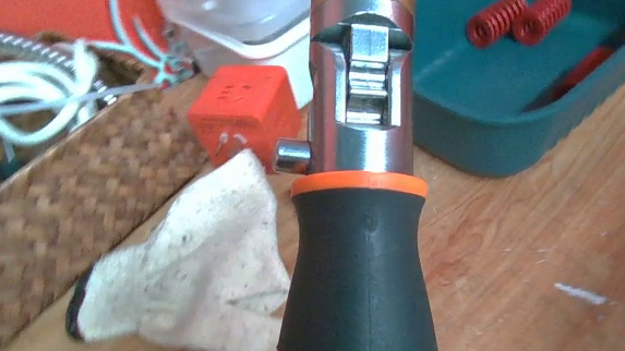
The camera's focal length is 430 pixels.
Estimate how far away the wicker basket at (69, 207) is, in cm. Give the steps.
Physical size ≈ 7.6 cm
Edge pixels: (32, 161), (110, 249)
Size in pixels = √((110 - 32)² + (249 - 161)²) = 118 px
Depth = focal length · physical size / size in pixels = 430 · 7.6 / 118 = 27.7 cm
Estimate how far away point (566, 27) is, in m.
0.394
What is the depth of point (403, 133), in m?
0.081
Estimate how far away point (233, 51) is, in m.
0.324
